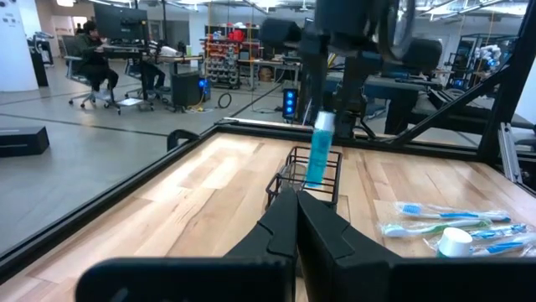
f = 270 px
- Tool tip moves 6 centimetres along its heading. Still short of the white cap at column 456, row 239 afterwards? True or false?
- True.
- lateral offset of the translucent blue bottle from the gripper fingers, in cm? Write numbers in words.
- Right by five centimetres.
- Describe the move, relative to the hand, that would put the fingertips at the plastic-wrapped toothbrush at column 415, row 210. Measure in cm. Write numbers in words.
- Right by twenty-five centimetres; down by twenty centimetres; forward by thirty-two centimetres.
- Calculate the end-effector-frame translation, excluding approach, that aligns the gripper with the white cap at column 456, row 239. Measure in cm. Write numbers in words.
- Right by seventeen centimetres; down by eleven centimetres.
